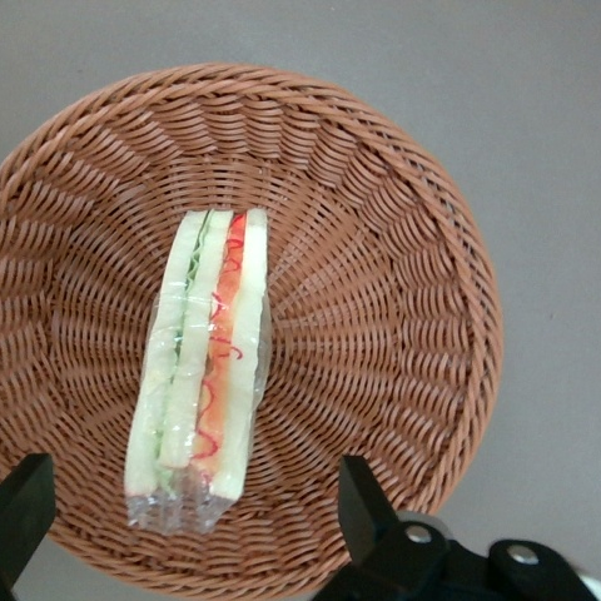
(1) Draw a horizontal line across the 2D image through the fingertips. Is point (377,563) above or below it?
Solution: Below
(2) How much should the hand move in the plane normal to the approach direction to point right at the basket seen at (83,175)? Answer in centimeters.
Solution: Left: 7.1 centimeters and up: 10.6 centimeters
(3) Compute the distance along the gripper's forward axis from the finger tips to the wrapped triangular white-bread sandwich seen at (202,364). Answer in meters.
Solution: ~0.051 meters
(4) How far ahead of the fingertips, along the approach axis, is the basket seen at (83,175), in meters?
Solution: ~0.121 meters
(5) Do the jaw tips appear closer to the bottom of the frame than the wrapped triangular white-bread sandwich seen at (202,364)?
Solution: Yes
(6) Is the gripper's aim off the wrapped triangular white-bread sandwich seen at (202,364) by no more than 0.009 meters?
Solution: No
